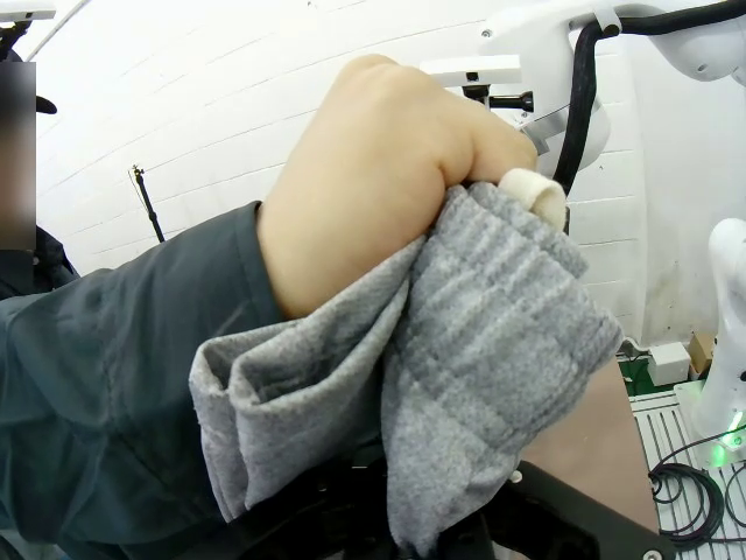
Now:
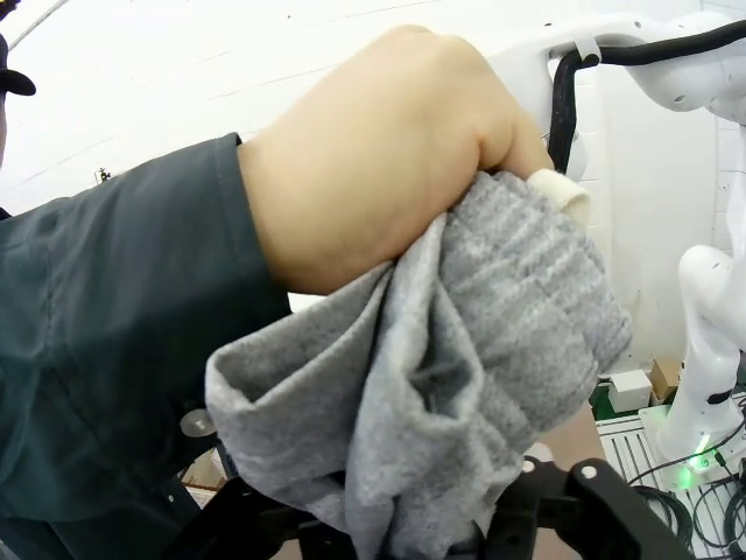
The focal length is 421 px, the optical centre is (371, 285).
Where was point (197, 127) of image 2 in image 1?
[227, 119]
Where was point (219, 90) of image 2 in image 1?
[245, 81]
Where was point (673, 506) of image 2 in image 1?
[705, 484]
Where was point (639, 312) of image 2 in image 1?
[677, 283]
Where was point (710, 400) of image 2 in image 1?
[742, 377]
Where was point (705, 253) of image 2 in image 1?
[735, 227]
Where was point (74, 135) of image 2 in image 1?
[104, 136]
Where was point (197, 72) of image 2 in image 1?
[222, 65]
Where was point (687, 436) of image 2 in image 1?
[720, 413]
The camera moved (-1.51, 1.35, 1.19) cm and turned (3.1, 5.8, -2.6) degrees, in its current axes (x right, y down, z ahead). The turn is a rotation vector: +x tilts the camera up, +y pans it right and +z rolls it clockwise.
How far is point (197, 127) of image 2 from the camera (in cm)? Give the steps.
Same point in image 1: (227, 119)
Lens distortion: too large to triangulate
Depth by eye ≈ 166.3 cm
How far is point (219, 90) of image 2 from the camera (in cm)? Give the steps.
Same point in image 1: (245, 81)
Lens distortion: too large to triangulate
Depth by eye ≈ 158.2 cm
